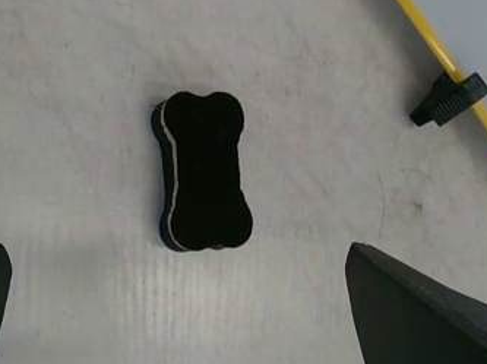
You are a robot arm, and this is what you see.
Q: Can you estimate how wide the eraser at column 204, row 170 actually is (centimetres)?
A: 3.4 centimetres
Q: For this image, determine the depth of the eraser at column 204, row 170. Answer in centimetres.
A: 25.2 centimetres
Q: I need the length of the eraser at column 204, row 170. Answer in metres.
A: 0.068 metres
